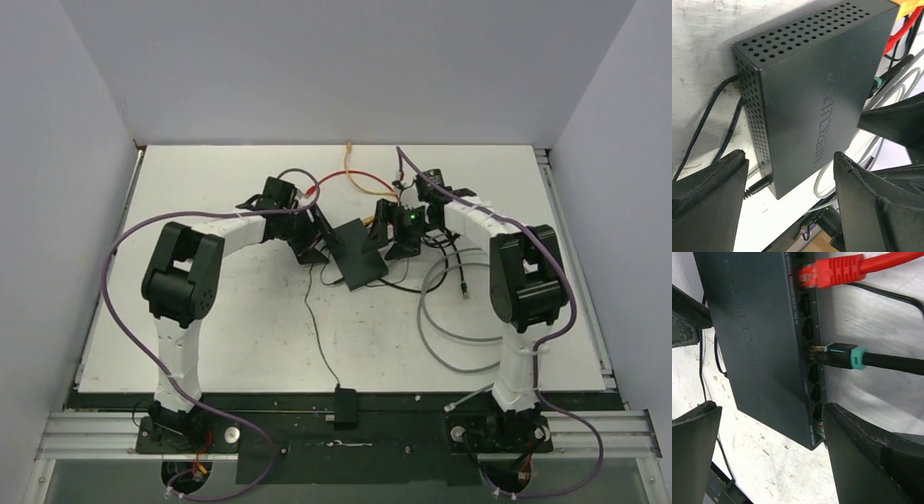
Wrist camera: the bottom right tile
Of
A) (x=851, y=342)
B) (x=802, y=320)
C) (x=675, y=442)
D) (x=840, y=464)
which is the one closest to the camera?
(x=675, y=442)

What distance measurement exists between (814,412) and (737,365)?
80 millimetres

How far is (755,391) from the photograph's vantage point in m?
0.19

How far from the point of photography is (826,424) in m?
0.14

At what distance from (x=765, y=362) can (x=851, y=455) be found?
0.09 metres

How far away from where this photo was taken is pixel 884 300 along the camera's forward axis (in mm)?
134

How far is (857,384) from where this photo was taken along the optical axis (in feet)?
0.55

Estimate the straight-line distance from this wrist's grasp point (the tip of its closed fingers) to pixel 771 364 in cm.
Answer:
3.1

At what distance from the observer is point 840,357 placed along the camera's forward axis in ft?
0.42

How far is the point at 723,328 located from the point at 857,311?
10.5 cm

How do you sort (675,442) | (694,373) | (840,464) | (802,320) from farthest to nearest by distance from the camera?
1. (694,373)
2. (802,320)
3. (840,464)
4. (675,442)

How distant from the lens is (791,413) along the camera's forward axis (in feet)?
0.55

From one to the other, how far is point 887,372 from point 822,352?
0.05 metres

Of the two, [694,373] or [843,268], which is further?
[694,373]

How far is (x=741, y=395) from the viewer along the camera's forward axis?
8.33 inches

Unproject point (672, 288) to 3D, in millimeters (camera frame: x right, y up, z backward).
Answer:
(-110, 78, -189)

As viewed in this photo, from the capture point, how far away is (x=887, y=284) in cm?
13.0

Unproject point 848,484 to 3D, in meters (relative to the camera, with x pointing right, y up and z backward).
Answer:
(0.022, -0.047, -0.103)

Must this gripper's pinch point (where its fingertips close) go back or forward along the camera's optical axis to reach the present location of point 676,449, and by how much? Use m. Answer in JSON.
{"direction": "back", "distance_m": 0.067}

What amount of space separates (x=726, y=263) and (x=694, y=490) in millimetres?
136

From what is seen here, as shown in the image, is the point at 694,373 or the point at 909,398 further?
the point at 694,373

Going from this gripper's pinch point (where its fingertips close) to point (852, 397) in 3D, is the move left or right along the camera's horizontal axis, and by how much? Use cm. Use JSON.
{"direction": "right", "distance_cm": 5.9}

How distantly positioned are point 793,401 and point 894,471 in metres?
0.10

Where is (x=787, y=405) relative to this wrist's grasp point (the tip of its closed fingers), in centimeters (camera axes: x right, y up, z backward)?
(1.1, -0.2, -2.0)

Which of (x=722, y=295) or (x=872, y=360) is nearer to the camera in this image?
(x=872, y=360)

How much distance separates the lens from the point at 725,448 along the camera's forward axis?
14.06 inches

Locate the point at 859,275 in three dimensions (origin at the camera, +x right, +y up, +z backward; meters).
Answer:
(0.031, 0.053, -0.120)
